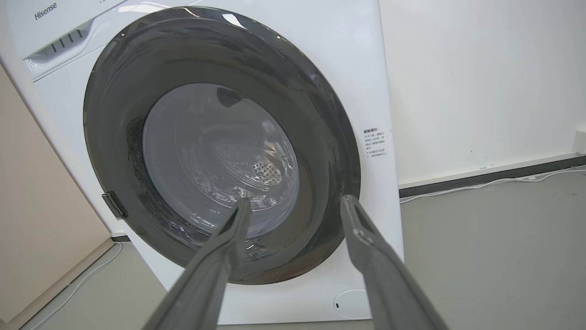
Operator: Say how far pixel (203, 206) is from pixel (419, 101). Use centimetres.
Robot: 66.3cm
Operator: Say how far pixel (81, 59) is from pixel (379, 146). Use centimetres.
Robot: 48.2cm
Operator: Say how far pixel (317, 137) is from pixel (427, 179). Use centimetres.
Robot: 63.5cm
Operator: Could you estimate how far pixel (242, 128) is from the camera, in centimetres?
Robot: 38.6cm
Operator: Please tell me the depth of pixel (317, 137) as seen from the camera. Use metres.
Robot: 0.322m
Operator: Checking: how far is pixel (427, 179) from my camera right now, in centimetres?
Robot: 77.4cm
